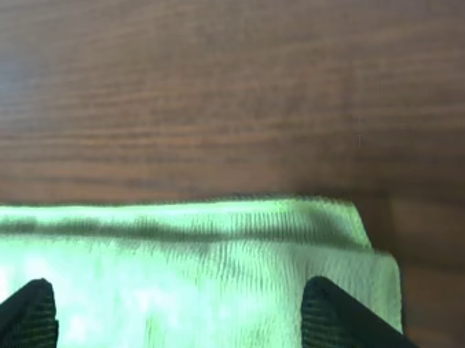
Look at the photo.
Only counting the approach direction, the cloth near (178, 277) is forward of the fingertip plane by 6.9 centimetres.
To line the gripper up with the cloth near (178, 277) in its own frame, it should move 0.2 centimetres to the right and 4.8 centimetres down.
